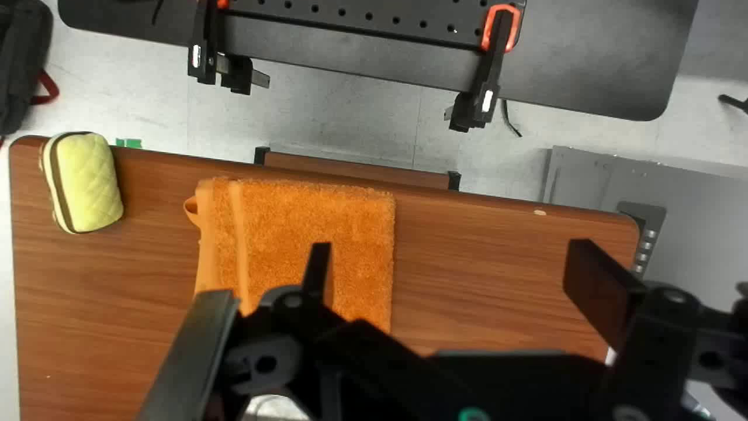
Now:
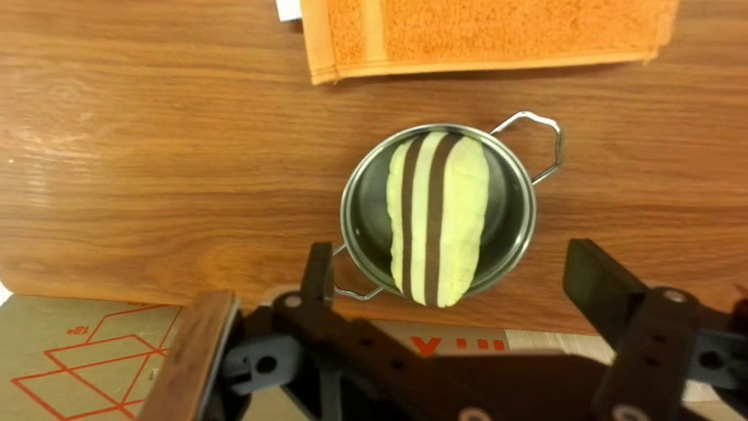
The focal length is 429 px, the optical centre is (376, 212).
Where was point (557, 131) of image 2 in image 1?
hidden
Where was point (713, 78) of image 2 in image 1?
hidden
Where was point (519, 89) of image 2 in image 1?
hidden
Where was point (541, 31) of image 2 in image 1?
hidden
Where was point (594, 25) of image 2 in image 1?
hidden
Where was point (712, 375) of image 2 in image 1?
on the gripper
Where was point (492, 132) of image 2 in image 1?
hidden
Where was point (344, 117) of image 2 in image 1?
hidden
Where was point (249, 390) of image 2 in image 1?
on the gripper
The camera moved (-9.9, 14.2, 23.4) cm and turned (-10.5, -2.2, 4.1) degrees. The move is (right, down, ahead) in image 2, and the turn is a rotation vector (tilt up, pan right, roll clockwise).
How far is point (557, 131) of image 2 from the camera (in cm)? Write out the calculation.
In image 1: hidden, so can't triangulate
Estimated depth ≈ 23.1 cm
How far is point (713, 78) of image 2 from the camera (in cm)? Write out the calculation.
In image 1: hidden, so can't triangulate
Estimated depth ≈ 21.8 cm
